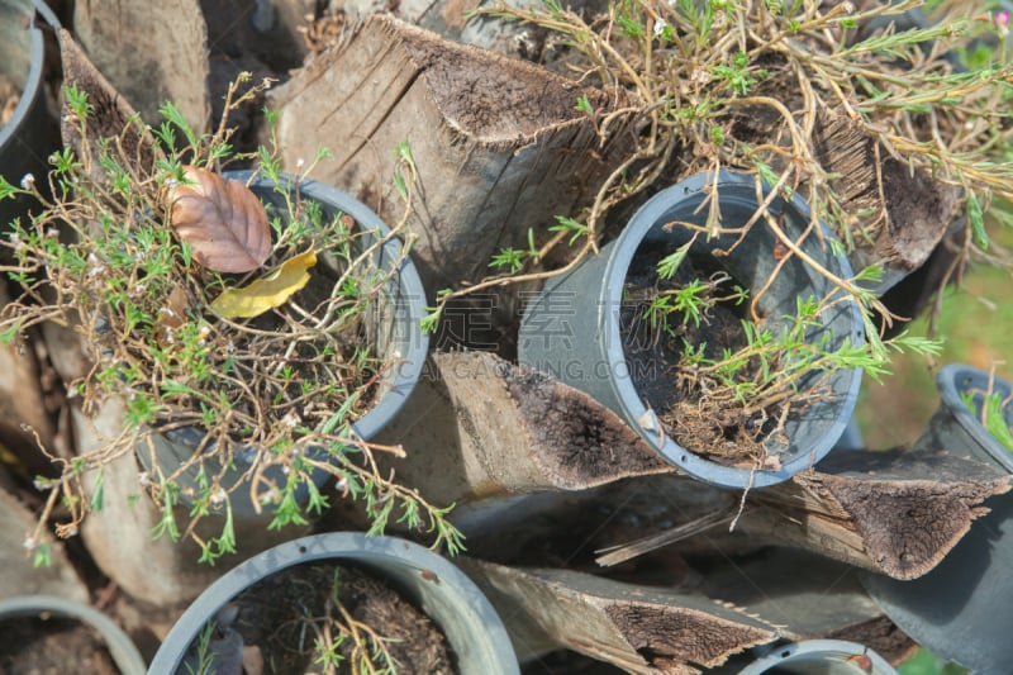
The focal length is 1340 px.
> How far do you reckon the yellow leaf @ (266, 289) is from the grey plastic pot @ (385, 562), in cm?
17.4 centimeters
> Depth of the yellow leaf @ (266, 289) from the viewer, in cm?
72.5 centimeters
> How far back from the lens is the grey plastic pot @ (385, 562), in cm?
77.4 centimeters
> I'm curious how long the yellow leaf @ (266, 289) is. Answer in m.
0.058 meters
